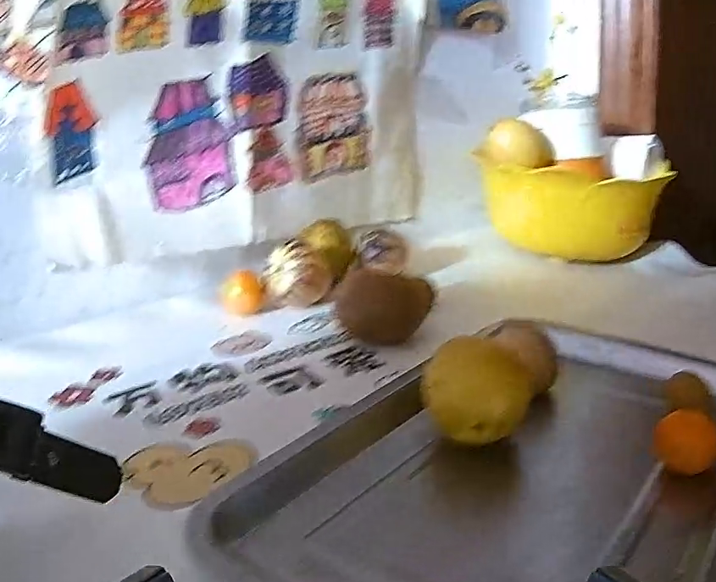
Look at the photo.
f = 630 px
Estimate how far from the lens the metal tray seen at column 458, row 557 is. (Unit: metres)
0.235
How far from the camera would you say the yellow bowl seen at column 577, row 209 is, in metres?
0.555
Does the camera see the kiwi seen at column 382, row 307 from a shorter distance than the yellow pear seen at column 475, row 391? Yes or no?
No.
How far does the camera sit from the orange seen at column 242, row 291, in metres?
0.485
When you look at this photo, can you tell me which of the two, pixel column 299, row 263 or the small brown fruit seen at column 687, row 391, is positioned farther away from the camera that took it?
pixel column 299, row 263
